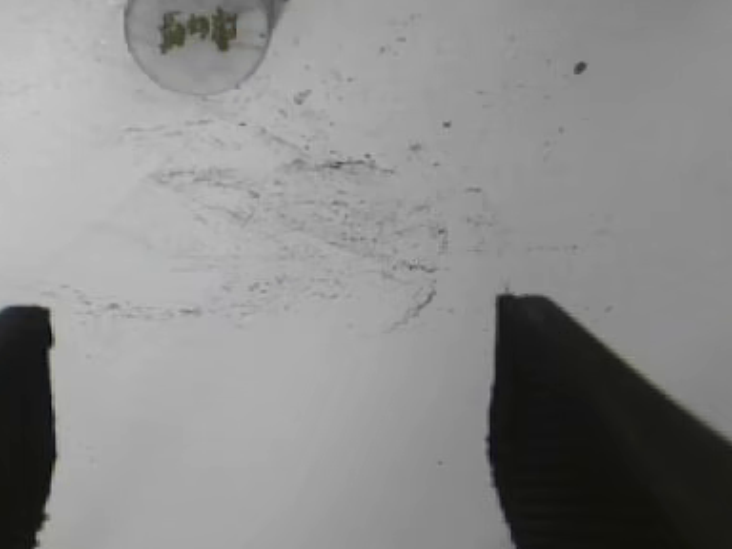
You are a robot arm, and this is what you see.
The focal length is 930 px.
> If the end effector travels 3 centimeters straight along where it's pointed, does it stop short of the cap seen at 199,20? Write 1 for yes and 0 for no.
1
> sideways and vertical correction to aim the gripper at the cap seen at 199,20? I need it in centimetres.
The in-plane displacement between the gripper axis and the cap seen at 199,20 amounts to 1.4 centimeters to the left and 2.6 centimeters up.
